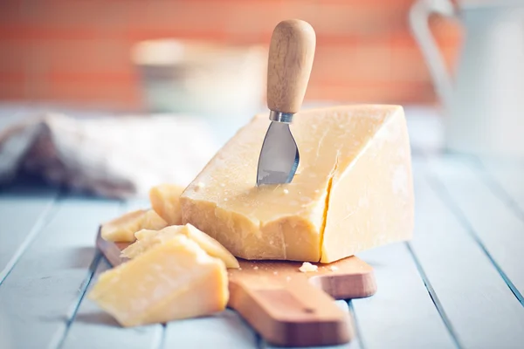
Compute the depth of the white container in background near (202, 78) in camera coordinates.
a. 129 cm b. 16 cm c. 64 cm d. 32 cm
a
